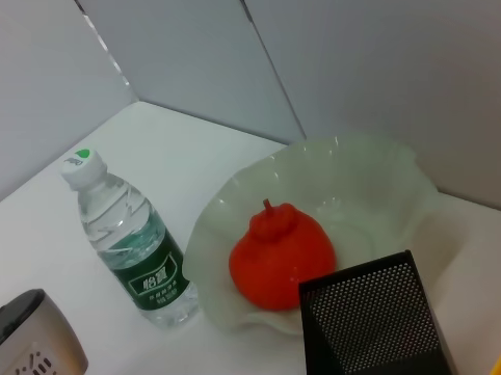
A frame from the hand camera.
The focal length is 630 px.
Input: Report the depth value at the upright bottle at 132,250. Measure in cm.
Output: roughly 51.3 cm
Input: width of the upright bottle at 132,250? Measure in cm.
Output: roughly 5.8 cm
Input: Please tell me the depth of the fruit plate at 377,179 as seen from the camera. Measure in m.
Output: roughly 0.554 m
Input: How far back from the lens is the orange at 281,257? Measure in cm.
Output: roughly 49.8 cm
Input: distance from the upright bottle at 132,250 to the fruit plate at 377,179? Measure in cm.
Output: roughly 22.0 cm
